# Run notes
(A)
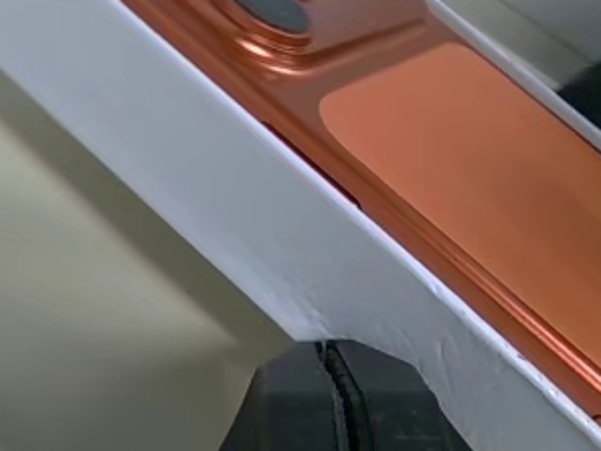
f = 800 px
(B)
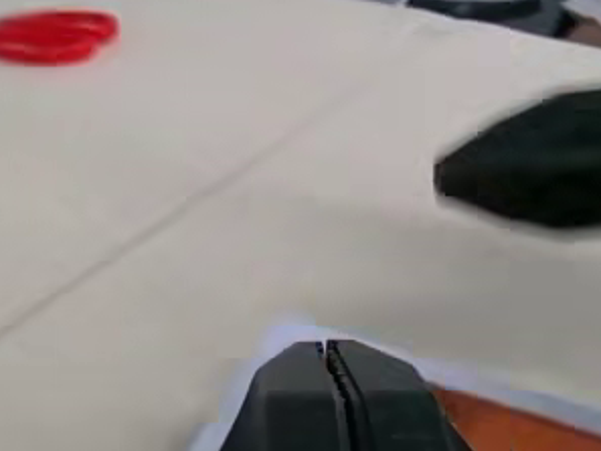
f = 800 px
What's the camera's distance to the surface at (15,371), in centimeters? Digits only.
24

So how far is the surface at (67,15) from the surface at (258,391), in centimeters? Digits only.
51

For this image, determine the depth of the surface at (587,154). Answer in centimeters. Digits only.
17

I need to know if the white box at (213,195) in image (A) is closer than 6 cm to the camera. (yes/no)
No

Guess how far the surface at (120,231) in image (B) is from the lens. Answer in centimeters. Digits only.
32

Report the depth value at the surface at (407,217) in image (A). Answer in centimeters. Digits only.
10

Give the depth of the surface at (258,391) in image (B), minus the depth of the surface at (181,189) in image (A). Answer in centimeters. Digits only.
-3

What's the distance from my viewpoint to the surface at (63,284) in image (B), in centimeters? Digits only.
28

